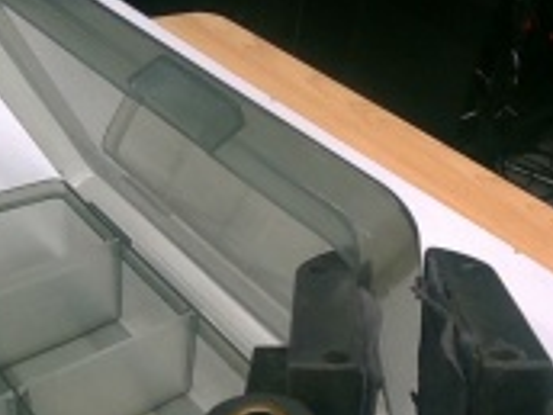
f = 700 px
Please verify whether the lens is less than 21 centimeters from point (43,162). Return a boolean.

false

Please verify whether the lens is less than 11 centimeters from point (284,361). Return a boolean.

true

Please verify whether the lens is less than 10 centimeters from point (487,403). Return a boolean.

true

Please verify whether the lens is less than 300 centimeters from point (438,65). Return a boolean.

true

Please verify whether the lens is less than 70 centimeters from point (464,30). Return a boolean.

false

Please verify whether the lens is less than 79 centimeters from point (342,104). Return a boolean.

true

